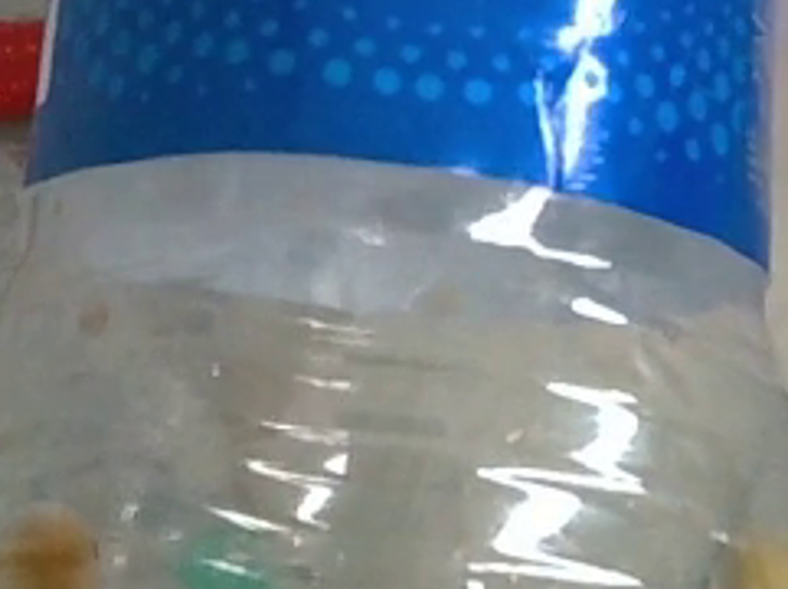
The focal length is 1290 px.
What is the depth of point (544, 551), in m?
0.064
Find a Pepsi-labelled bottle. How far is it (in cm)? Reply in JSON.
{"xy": [371, 564], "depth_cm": 6.3}
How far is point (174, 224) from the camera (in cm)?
7.1
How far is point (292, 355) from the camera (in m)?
0.066
